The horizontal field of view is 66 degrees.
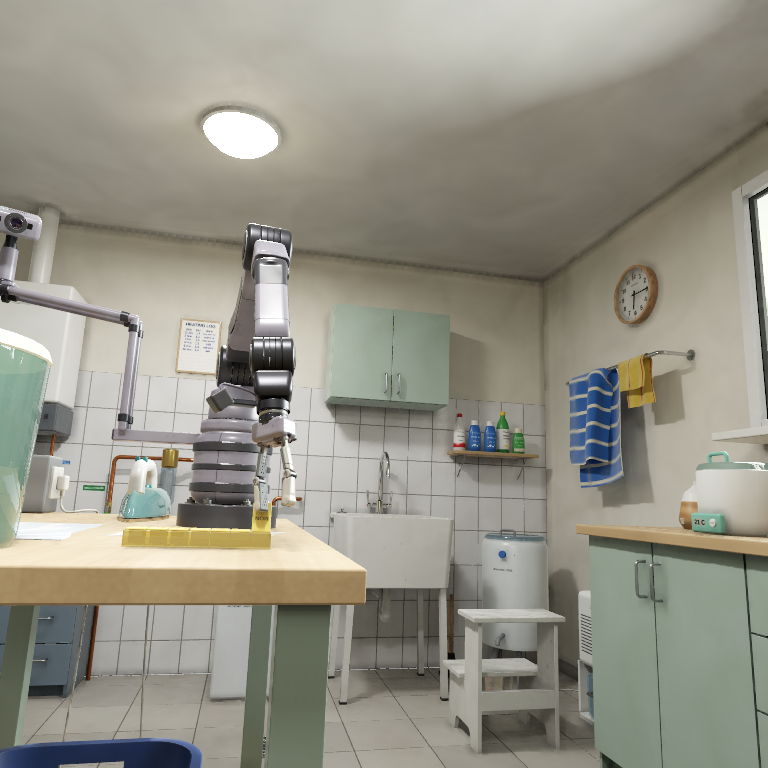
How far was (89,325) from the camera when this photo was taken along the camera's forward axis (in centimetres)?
336.2

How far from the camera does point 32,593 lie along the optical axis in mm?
531

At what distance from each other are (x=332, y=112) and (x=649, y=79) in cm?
117.1

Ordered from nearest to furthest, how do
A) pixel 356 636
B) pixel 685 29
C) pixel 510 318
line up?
1. pixel 685 29
2. pixel 356 636
3. pixel 510 318

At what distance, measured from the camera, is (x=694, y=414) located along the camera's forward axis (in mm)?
2577

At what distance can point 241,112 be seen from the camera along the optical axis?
2.34 meters

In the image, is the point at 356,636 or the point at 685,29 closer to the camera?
the point at 685,29

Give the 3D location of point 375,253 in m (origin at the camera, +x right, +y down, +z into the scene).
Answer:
(-0.053, -0.810, 3.694)

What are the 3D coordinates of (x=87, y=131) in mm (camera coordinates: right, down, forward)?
(-1265, -1078, 2539)

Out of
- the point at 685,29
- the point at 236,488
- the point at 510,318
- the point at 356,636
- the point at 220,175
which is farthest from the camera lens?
the point at 510,318

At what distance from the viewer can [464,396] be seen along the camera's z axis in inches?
149.19

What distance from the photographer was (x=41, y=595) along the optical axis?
1.748 ft

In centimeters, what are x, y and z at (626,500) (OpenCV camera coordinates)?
(121.9, 58.6, 299.2)

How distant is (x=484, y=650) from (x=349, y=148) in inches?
112.98

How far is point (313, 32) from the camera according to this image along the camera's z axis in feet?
6.40

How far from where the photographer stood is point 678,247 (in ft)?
9.05

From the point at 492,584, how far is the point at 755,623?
1.80 metres

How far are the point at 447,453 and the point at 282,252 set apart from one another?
284.5 centimetres

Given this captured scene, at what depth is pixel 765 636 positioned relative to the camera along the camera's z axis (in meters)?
1.50

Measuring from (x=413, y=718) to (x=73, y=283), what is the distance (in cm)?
289.3

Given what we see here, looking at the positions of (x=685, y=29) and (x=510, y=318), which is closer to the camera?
(x=685, y=29)

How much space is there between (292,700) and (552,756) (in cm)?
216.3

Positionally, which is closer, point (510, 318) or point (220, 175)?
point (220, 175)
